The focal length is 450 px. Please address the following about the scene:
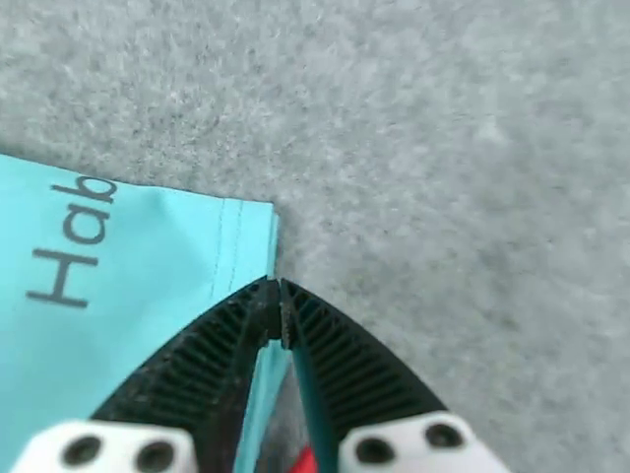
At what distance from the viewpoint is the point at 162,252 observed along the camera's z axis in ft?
0.530

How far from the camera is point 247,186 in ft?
0.588

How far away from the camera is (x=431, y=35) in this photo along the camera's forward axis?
0.188m

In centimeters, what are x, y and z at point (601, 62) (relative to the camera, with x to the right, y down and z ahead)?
(13.5, -7.8, 20.6)

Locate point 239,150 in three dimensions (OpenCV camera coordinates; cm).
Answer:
(-2.8, -3.2, 17.7)

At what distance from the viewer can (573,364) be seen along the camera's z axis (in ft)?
0.737

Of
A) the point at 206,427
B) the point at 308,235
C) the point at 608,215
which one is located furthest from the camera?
the point at 608,215

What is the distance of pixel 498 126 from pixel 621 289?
0.108m

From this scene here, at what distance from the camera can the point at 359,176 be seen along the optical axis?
18.9cm

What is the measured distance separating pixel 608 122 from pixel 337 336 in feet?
0.611

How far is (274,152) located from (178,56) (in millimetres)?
50

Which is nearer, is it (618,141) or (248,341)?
(248,341)

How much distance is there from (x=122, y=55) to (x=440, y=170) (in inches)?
5.33

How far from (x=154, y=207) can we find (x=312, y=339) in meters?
0.088

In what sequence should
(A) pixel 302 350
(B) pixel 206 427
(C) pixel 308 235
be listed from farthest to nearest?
1. (C) pixel 308 235
2. (A) pixel 302 350
3. (B) pixel 206 427

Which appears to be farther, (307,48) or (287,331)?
(307,48)

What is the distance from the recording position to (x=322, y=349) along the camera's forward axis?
0.103m

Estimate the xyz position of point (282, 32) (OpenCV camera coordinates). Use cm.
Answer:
(-1.1, -7.8, 17.6)

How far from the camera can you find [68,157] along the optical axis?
0.165 metres

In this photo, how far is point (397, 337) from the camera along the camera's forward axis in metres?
0.201

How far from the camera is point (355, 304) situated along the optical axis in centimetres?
19.5

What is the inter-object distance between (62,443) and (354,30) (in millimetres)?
169

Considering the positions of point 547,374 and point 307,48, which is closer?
point 307,48
